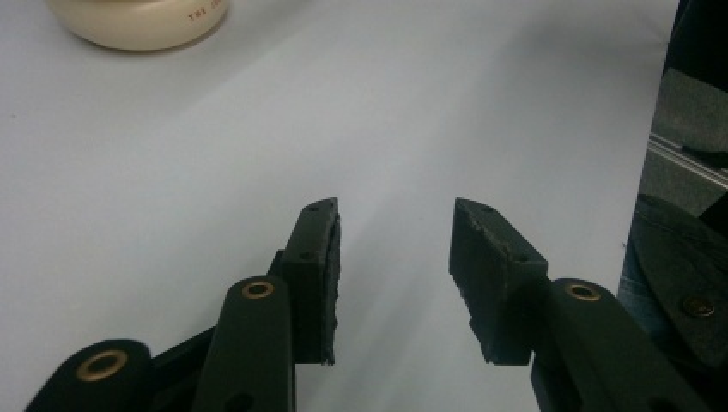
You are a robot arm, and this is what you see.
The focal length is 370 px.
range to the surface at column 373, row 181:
19.9 cm
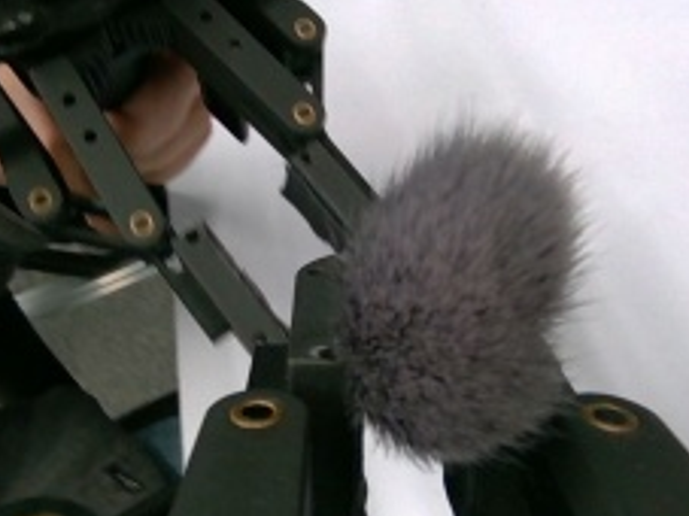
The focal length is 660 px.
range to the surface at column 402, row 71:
35.5 cm
